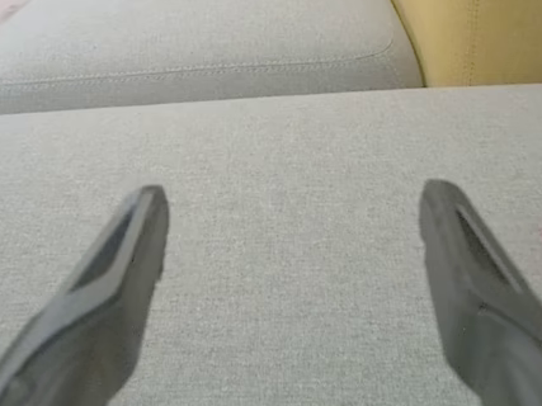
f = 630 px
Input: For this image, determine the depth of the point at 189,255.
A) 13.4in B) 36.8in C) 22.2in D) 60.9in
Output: A)
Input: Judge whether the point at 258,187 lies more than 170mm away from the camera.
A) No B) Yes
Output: B)
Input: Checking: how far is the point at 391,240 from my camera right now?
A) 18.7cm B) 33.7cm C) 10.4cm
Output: B)
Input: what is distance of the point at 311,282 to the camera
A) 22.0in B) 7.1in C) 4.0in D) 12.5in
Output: D)
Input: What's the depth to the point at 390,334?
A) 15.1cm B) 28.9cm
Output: B)
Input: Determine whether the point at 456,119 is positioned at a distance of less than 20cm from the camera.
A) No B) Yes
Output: A)
